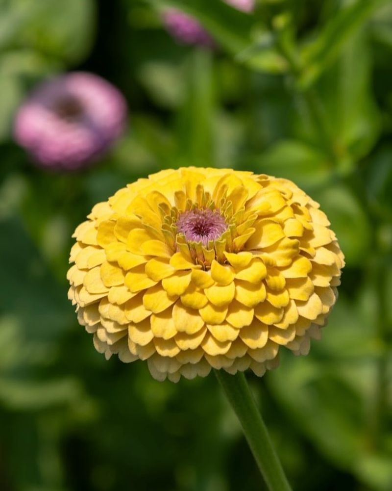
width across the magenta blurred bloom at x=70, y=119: 63 mm
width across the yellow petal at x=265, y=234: 8 mm
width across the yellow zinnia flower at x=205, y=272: 79 mm
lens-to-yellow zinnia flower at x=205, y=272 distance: 344 mm
